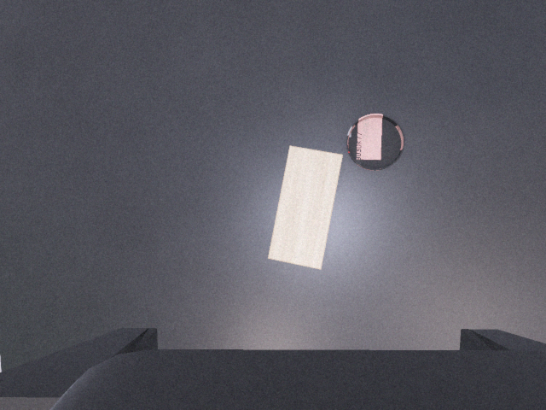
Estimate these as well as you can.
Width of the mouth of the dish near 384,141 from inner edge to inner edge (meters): 0.05
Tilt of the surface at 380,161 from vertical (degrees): 90
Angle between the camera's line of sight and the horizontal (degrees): 82
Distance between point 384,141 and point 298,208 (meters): 0.10
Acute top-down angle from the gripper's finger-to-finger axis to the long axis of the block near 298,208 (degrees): 79
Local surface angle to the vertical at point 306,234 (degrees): 90
